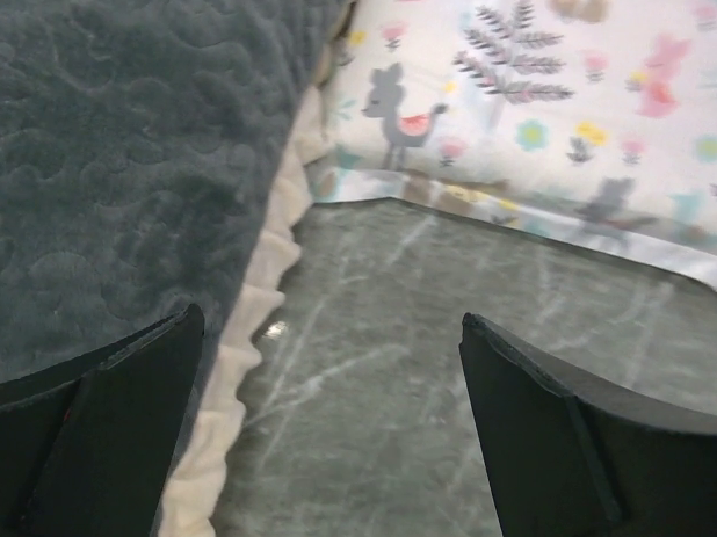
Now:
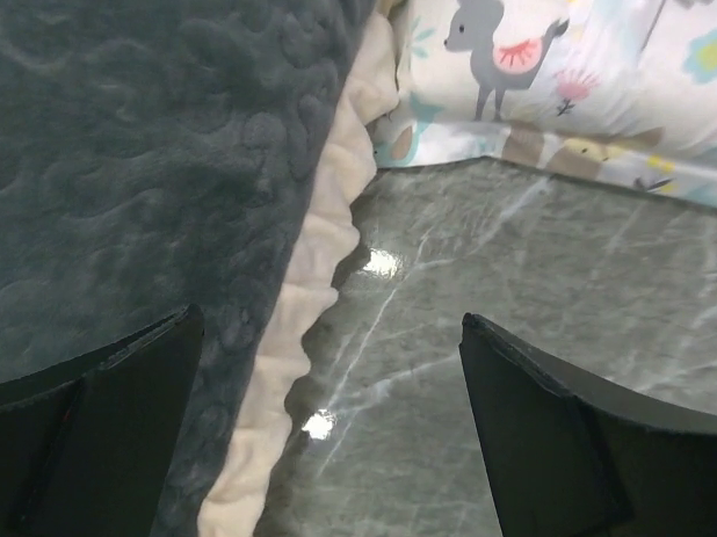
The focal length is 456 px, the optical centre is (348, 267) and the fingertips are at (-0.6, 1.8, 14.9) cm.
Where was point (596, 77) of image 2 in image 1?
[466, 142]
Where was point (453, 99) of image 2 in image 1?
[369, 151]
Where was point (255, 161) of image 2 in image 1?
[236, 179]
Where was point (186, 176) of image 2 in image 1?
[189, 183]
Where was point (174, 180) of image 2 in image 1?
[180, 185]
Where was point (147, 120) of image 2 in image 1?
[166, 137]
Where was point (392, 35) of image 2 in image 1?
[321, 103]
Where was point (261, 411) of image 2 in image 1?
[220, 397]
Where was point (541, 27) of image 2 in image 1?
[429, 106]
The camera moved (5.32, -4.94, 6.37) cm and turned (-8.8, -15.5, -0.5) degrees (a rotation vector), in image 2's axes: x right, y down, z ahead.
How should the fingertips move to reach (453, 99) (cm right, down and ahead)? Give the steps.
Match in image 1: (369, 151)
Lens distortion: small
Corrected for the turn = (369, 151) rotated by (8.8, 15.5, 0.5) degrees = (504, 65)
Shift in x = 504 - 453 = 51 px
Pixels from centre = 504 - 348 = 156 px
Depth = (focal length * move right - pixels from centre * move ahead) / shift = (456 * 5.32 - 156 * 6.37) / 51 = (2425.92 - 993.72) / 51 = 1432.2 / 51 = 28.1 cm
Right of the camera = (x - centre x) * depth / focal length = (453 - 348) * 28.1 / 456 = 6.5 cm
Down from the camera = (y - centre y) * depth / focal length = (99 - 267) * 28.1 / 456 = -10.4 cm
Offset = (right, down, depth) - fingertips = (6.5, -10.4, 28.1) - (-0.6, 1.8, 14.9) = (7.1, -12.2, 13.2) cm
Between the fingers? no
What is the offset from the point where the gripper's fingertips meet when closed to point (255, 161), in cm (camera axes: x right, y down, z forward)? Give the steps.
Match in image 1: (236, 179)
Lens distortion: small
Corrected for the turn = (236, 179) rotated by (8.8, 15.5, 0.5) degrees = (361, 106)
Shift in x = 361 - 255 = 106 px
Pixels from centre = 361 - 348 = 13 px
Depth = (focal length * move right - pixels from centre * move ahead) / shift = (456 * 5.32 - 13 * 6.37) / 106 = (2425.92 - 82.81) / 106 = 2343.11 / 106 = 22.1 cm
Right of the camera = (x - centre x) * depth / focal length = (255 - 348) * 22.1 / 456 = -4.5 cm
Down from the camera = (y - centre y) * depth / focal length = (161 - 267) * 22.1 / 456 = -5.1 cm
Offset = (right, down, depth) - fingertips = (-4.5, -5.1, 22.1) - (-0.6, 1.8, 14.9) = (-3.9, -6.9, 7.2) cm
Between the fingers? no
